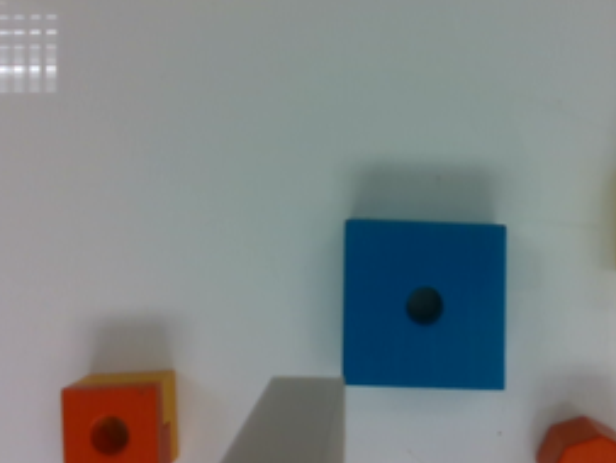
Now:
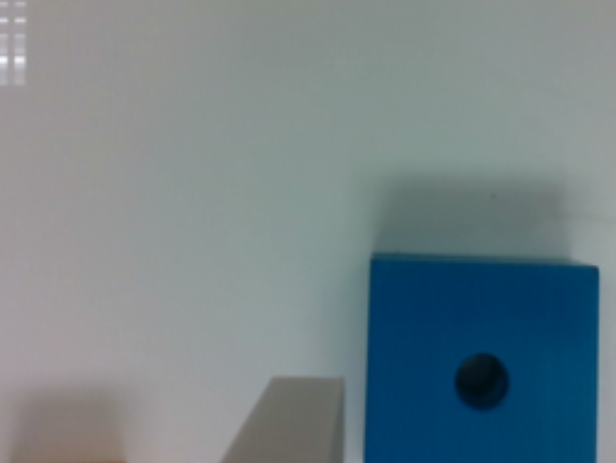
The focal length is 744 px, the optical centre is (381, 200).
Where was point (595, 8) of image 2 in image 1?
[512, 40]
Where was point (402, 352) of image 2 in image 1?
[368, 285]
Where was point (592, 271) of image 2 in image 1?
[501, 229]
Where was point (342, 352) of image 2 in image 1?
[328, 290]
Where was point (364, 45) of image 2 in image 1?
[344, 68]
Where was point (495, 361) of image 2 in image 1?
[435, 293]
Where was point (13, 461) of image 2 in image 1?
[93, 368]
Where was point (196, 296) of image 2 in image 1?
[223, 250]
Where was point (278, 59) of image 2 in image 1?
[282, 79]
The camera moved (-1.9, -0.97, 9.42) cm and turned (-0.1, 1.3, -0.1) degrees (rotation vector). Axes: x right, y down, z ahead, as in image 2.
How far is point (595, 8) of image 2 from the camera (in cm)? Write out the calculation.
Same point in image 1: (512, 40)
Lens distortion: small
Corrected for the turn = (512, 40) rotated by (0.1, -1.3, 0.1) degrees = (495, 39)
Shift in x = 495 − 595 = -100 px
Pixels from centre = 495 − 381 = 114 px
Depth = (focal length × move right − pixels from centre × move ahead) ÷ shift = (744 × (-1.9) − 114 × 9.42) ÷ (-100) = (-1413.6 − 1073.88) ÷ (-100) = -2487.48 ÷ (-100) = 24.9 cm
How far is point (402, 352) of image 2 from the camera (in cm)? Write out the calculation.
Same point in image 1: (368, 285)
Lens distortion: small
Corrected for the turn = (368, 285) rotated by (0.1, -1.3, 0.1) degrees = (351, 284)
Shift in y = 284 − 352 = -68 px
Pixels from centre = 284 − 200 = 84 px
Depth = (focal length × move down − pixels from centre × move ahead) ÷ shift = (744 × (-0.97) − 84 × 9.42) ÷ (-68) = (-721.68 − 791.28) ÷ (-68) = -1512.96 ÷ (-68) = 22.2 cm
